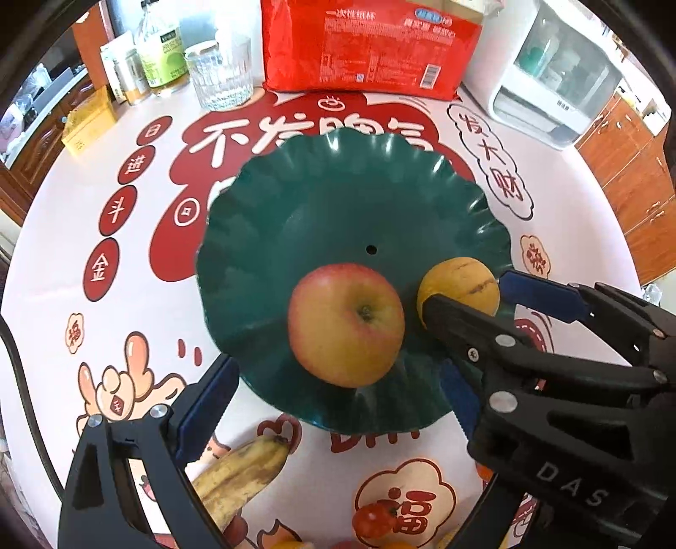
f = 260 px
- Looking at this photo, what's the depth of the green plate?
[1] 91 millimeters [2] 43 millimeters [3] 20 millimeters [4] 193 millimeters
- [4]
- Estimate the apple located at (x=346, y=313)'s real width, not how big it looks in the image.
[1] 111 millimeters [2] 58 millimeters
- [2]
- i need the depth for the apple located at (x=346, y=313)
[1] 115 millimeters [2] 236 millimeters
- [1]
